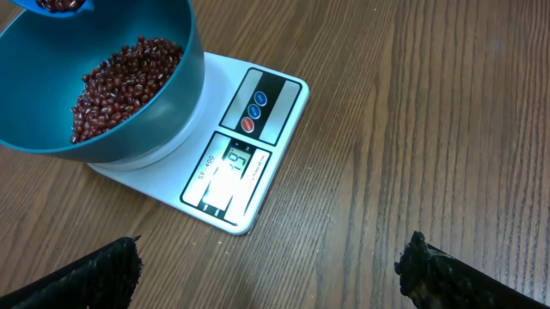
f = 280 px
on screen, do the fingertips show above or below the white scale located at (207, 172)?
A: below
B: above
A
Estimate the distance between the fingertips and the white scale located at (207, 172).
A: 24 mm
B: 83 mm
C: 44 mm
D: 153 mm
D
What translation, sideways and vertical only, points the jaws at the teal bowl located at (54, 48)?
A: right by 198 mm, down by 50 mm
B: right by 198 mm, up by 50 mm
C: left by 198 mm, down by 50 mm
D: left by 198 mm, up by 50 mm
D
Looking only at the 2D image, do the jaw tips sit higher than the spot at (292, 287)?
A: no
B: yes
B
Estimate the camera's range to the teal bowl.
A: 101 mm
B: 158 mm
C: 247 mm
C
